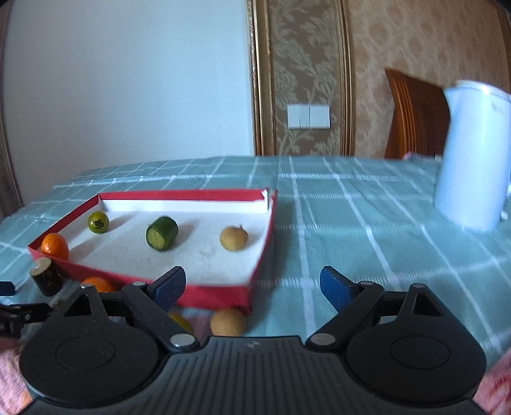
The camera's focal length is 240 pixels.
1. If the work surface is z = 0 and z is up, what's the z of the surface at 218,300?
2.0 cm
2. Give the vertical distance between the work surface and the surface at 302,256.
0.0 cm
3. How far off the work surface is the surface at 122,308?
9.1 cm
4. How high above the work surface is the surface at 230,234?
2.3 cm
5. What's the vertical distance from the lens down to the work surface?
15.6 cm
